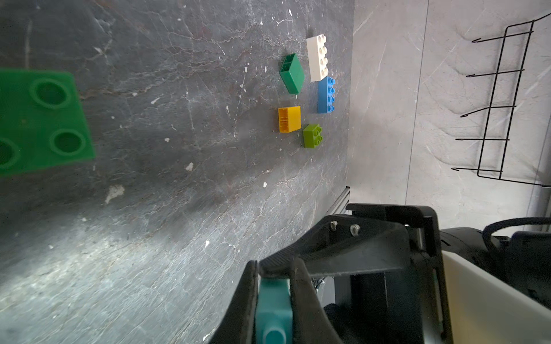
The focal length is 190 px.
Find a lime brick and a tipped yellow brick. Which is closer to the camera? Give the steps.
Lime brick: pixel (312, 136), depth ≈ 32.9 cm
Tipped yellow brick: pixel (289, 119), depth ≈ 26.1 cm
Comparison: 26.1 < 32.9
Answer: tipped yellow brick
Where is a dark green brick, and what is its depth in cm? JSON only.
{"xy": [292, 72], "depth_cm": 25.8}
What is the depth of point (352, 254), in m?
0.10
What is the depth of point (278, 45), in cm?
25.1
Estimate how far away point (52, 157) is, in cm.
7.1
